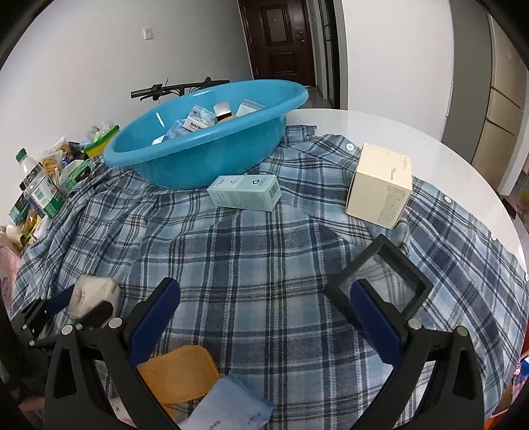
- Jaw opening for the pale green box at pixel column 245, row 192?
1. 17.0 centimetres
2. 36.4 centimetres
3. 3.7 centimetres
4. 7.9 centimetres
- 3. 3.7 centimetres
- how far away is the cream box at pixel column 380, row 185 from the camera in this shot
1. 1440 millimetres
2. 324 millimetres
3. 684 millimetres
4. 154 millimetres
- 4. 154 millimetres
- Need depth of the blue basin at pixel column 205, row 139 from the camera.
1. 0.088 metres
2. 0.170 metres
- 2. 0.170 metres
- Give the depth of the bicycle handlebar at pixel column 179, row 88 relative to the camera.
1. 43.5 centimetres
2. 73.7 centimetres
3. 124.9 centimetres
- 2. 73.7 centimetres
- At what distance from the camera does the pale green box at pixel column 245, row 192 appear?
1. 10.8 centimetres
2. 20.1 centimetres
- 2. 20.1 centimetres
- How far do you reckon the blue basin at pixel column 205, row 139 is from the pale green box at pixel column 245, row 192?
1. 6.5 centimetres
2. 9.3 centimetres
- 1. 6.5 centimetres
